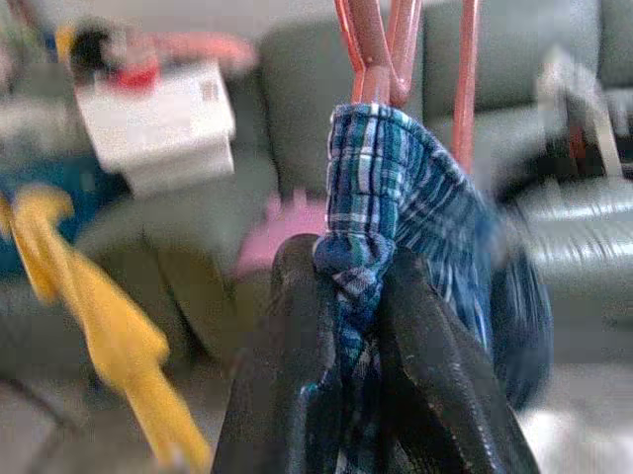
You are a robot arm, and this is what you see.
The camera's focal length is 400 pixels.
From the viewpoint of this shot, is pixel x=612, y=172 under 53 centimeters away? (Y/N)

Y

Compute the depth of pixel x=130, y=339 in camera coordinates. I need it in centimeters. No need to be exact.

It's about 69 centimeters away.

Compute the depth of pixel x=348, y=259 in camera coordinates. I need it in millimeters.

About 72 millimeters from the camera.

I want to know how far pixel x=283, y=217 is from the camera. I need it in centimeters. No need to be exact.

111 centimeters.

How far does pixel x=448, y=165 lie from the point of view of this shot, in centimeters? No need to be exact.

That's 10 centimeters.

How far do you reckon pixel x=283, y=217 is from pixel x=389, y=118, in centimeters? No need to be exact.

Somewhere around 104 centimeters.

